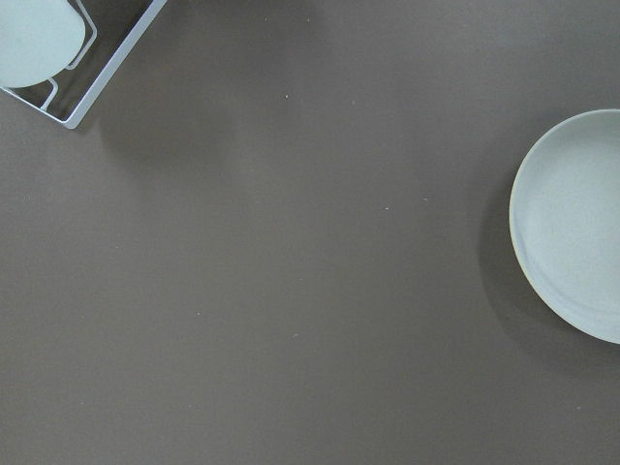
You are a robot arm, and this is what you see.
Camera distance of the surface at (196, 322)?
37.5cm.
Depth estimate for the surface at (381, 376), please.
37.3cm.
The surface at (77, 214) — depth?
38.5cm.
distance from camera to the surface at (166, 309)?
37.6cm.
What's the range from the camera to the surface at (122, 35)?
41.0cm.
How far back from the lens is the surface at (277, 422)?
36.5cm.
